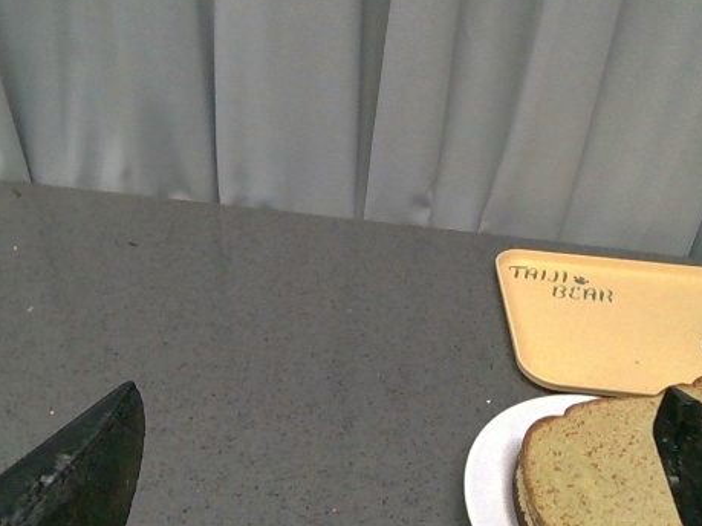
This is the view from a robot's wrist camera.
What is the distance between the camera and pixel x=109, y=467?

Roughly 8cm.

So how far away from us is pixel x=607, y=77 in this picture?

The camera is 65cm from pixel x=607, y=77.

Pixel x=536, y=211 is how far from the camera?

Around 73cm.

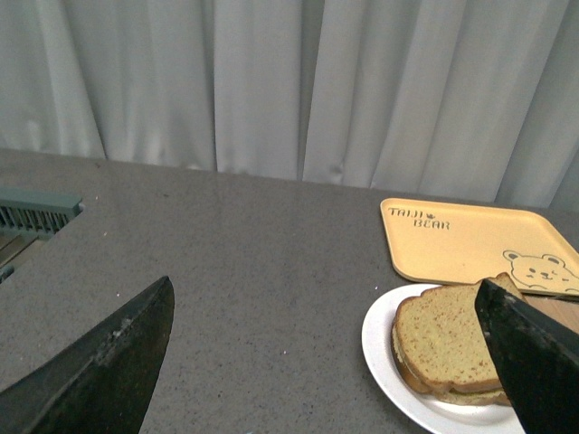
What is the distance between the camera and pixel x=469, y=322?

Roughly 37cm.

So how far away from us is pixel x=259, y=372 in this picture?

The camera is 38cm from pixel x=259, y=372.

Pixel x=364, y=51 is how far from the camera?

Around 61cm.

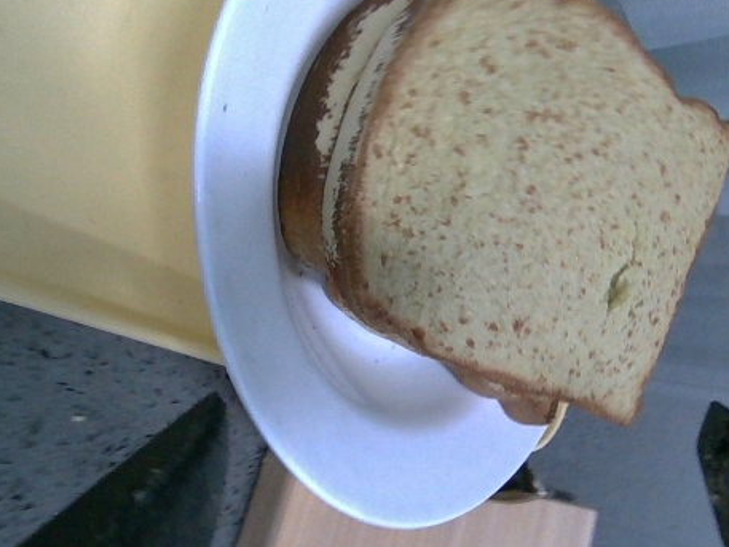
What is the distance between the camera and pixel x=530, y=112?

Roughly 16cm.

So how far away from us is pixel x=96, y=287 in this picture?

The camera is 14cm from pixel x=96, y=287.

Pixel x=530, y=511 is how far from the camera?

Around 28cm.

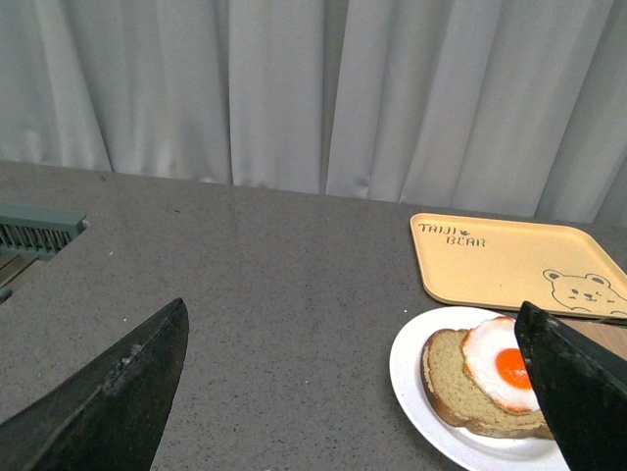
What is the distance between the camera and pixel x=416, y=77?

Roughly 62cm.

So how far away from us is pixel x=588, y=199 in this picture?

The camera is 70cm from pixel x=588, y=199.

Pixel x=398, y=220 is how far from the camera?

Around 70cm.

